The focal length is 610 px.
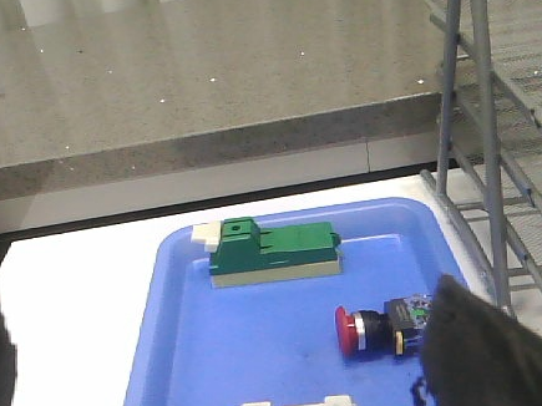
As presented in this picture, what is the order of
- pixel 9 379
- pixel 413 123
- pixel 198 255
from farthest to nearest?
pixel 413 123
pixel 198 255
pixel 9 379

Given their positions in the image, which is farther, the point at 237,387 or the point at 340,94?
the point at 340,94

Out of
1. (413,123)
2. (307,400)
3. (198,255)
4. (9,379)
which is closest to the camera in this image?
(9,379)

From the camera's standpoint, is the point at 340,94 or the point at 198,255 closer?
the point at 198,255

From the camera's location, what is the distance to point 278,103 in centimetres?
66.7

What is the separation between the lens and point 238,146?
2.125 feet

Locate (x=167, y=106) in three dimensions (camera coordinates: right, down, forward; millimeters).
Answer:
(-122, -114, 710)

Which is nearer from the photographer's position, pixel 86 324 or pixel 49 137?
pixel 86 324

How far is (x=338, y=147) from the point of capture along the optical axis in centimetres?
66.3

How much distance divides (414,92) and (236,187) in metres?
0.213

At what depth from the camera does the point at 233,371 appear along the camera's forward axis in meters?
0.475

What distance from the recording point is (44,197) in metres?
0.669

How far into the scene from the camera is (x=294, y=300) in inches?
20.97

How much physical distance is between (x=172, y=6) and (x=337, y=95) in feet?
1.897

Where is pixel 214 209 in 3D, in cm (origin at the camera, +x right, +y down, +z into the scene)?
(-6.3, 0.8, 68.3)

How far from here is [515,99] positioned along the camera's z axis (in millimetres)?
390

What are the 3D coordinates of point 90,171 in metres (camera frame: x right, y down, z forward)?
(-0.196, -0.034, 0.652)

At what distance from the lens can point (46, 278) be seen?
61.7cm

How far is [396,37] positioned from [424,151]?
0.187m

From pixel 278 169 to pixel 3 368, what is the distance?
58.7 cm

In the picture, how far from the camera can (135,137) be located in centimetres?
65.0

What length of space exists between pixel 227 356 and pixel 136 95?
1.302 ft

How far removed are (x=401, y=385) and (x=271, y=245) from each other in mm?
166
